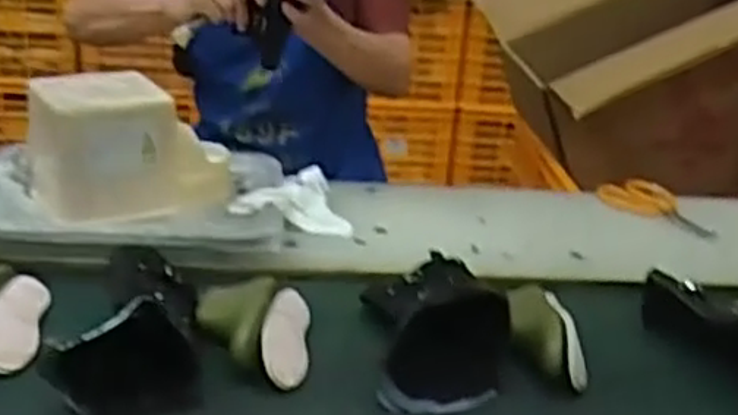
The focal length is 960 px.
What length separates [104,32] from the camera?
143.3 centimetres

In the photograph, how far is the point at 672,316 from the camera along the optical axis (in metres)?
1.116

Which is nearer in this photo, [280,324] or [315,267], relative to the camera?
[280,324]

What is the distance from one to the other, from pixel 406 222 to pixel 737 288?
431mm

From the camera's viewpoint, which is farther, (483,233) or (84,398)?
(483,233)

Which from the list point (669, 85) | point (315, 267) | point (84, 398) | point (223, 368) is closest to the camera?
point (84, 398)

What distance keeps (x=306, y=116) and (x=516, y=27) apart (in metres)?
0.570

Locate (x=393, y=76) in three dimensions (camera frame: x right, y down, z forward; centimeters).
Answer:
(3.7, -20.0, 147.8)

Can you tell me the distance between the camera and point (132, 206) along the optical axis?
47.86 inches

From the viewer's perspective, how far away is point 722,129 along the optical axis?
1694mm

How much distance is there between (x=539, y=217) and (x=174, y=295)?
545 mm

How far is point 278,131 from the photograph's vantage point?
1582mm

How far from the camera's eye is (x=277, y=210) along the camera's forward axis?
1.242m

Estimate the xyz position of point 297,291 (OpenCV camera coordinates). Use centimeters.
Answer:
(-8.4, 9.9, 113.7)

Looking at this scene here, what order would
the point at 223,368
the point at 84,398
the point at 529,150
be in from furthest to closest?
the point at 529,150
the point at 223,368
the point at 84,398

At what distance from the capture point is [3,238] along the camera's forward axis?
1.120 metres

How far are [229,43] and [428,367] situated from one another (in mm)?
776

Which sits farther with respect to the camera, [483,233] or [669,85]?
[669,85]

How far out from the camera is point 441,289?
3.322 ft

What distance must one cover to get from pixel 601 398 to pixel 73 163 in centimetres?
67.1

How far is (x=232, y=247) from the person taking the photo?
1169 mm

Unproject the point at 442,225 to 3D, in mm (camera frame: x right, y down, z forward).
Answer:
(100, 24, 1291)

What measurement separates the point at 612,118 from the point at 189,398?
1.017 meters
